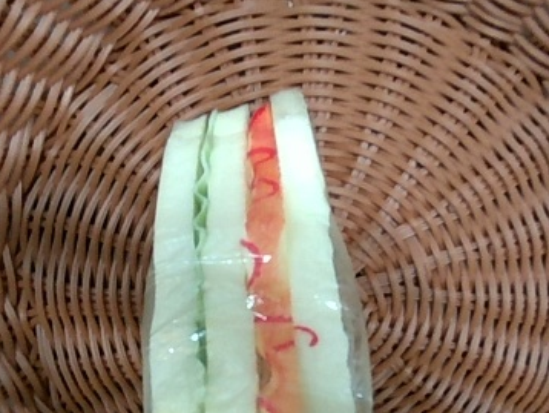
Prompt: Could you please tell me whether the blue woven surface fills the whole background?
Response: It's brown, not blue, and yes.

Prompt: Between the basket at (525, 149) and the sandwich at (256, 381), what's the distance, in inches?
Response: roughly 5.4 in

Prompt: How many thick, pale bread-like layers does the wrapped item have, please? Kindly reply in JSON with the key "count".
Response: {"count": 3}

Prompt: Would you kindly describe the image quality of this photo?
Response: The photo is somewhat soft and grainy, with a few bright reflections on the clear wrapping.

